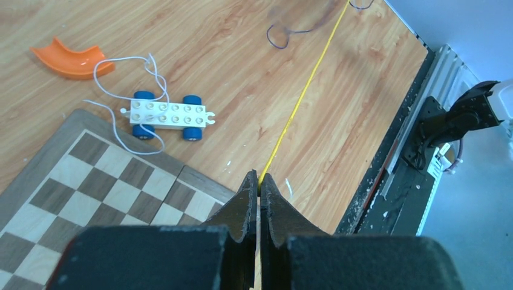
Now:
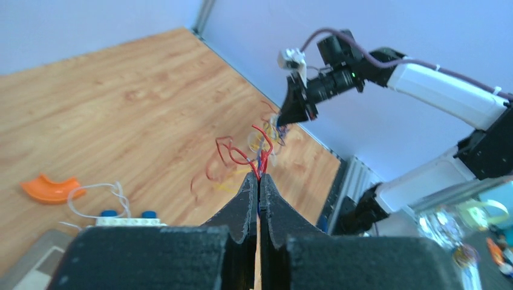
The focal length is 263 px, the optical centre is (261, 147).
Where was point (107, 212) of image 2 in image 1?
[143, 93]
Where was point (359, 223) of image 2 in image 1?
[449, 128]
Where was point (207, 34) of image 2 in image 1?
out of view
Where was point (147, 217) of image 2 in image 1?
[190, 103]
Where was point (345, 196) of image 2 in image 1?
[428, 96]
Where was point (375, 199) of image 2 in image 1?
[488, 98]
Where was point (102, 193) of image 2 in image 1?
[134, 69]
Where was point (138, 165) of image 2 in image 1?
[176, 36]
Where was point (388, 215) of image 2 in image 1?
[497, 123]
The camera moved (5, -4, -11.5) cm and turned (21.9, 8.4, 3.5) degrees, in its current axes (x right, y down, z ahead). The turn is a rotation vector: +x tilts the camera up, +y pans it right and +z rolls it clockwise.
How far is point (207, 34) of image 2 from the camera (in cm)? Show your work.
Match in image 1: out of view, so can't triangulate
Depth by eye ~ 95.5 cm
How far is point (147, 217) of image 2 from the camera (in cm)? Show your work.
Match in image 1: (190, 103)
Lens distortion: small
Without the rotation = (190, 103) rotated by (-21.9, -8.4, -3.5) degrees = (145, 211)
Shift in y = 211 - 217 = -6 px, too small to triangulate
Depth by eye ~ 45.6 cm
